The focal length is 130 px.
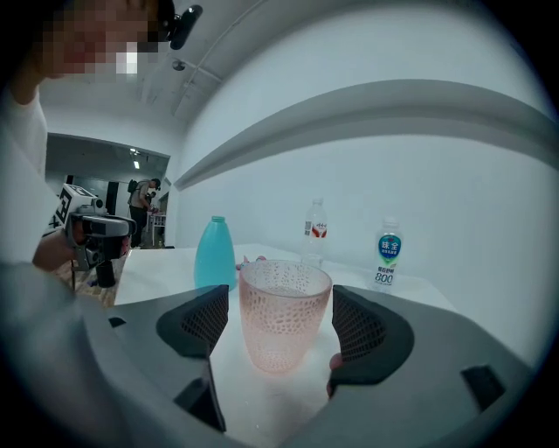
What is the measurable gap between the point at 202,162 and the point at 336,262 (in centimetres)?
151.5

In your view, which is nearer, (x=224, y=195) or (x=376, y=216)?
(x=376, y=216)

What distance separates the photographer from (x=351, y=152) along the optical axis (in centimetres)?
49.5

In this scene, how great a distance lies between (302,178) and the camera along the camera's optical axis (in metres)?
0.641

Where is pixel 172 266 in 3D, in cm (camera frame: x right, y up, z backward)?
(-27.8, -11.5, -27.4)

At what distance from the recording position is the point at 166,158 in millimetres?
2273

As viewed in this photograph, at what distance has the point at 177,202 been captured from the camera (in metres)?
2.163

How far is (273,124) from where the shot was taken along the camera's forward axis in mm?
665

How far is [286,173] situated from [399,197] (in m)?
0.545

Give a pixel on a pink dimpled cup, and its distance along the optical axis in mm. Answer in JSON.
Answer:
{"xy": [286, 305], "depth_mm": 66}

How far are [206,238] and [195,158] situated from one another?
5.197 ft

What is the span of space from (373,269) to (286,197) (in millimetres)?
527

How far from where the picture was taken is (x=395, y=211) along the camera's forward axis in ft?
1.289

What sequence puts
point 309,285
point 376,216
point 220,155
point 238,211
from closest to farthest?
point 309,285, point 376,216, point 238,211, point 220,155

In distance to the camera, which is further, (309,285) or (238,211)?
(238,211)

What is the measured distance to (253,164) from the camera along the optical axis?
2.880 feet

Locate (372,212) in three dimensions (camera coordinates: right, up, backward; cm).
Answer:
(35.6, 3.8, -44.5)

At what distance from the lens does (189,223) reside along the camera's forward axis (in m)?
1.661
